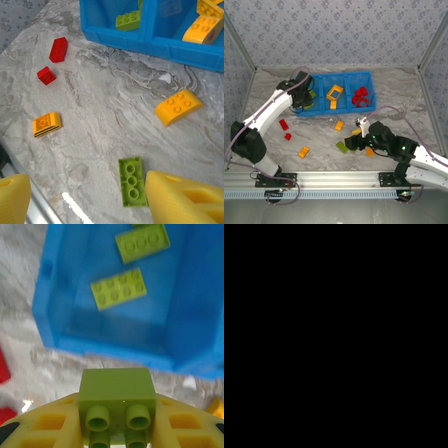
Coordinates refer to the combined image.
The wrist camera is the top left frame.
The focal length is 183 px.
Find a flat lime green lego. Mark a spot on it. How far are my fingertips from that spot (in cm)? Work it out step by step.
Where the fingertips would meet: pixel (87, 181), depth ≈ 9.3 cm
Flat lime green lego: pixel (132, 181), depth ≈ 24.8 cm
Forward = object depth - fingertip depth = 24.8 - 9.3 = 15.5 cm
Right of the fingertips ≈ 6.4 cm
Down from the fingertips ≈ 5.9 cm
Distance = √(forward² + right² + down²) = √(15.5² + 6.4² + 5.9²) = 17.8 cm
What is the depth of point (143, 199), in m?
0.23
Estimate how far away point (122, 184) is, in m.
0.25
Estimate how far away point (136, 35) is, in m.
0.31
